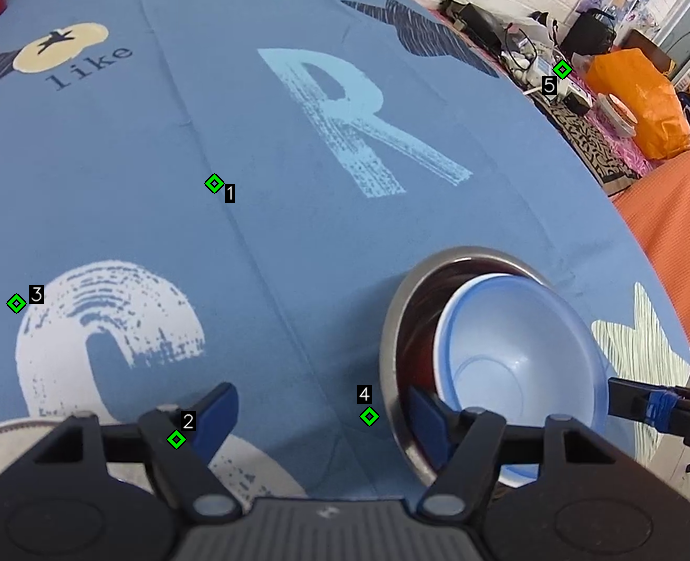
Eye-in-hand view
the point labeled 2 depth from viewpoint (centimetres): 7.9
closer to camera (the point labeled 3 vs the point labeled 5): point labeled 3
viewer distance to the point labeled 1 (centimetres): 23.4
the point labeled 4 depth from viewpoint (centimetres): 19.4
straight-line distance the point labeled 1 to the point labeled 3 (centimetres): 14.2
